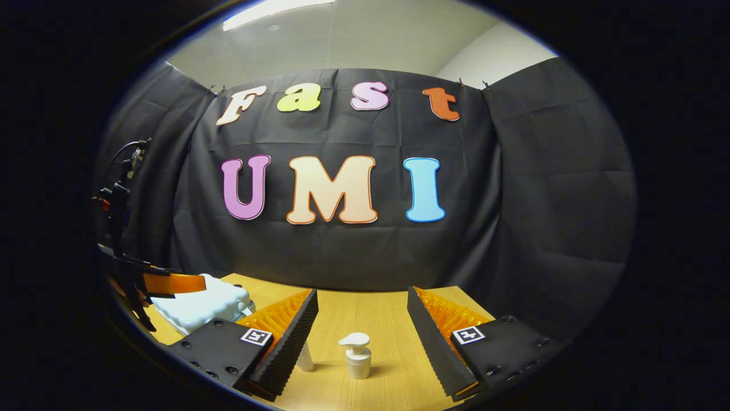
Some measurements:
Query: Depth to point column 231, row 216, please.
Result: 0.672m
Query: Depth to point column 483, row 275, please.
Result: 0.732m
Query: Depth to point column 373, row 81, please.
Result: 0.832m
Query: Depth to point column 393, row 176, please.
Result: 0.755m
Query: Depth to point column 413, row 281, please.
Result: 0.742m
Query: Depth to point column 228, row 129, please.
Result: 0.682m
